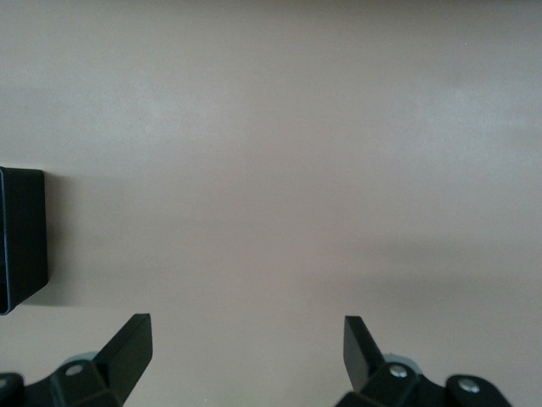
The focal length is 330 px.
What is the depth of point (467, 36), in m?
0.550
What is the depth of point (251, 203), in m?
0.593
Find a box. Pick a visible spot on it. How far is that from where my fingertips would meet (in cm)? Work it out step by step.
Where the fingertips would meet: pixel (251, 324), depth ≈ 16.4 cm
Box: pixel (20, 237), depth ≈ 52.5 cm
Forward = object depth - fingertip depth = 52.5 - 16.4 = 36.1 cm
Right of the fingertips ≈ -39.8 cm
Down from the fingertips ≈ -0.6 cm
Straight-line distance = sqrt(forward^2 + right^2 + down^2) = sqrt(36.1^2 + (-39.8)^2 + (-0.6)^2) = 53.7 cm
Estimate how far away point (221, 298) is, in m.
0.614
